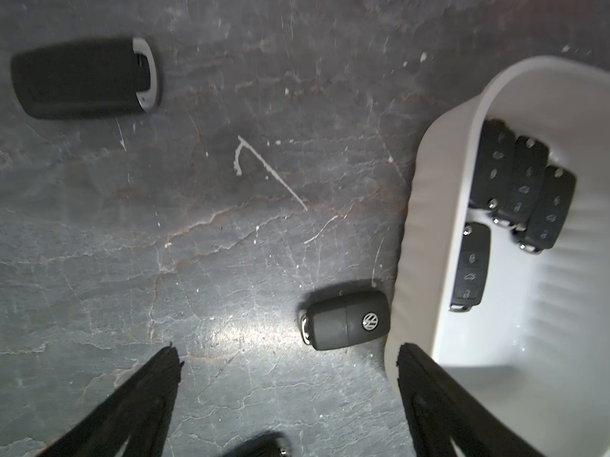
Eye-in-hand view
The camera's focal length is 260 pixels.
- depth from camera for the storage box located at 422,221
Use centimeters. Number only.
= 18.0
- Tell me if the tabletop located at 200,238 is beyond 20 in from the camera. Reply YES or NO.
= NO.
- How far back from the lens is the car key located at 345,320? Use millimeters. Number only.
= 192
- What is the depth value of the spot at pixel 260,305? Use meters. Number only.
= 0.194
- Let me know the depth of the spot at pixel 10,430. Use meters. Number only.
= 0.164
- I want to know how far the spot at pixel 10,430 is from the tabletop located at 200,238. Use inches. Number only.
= 6.8
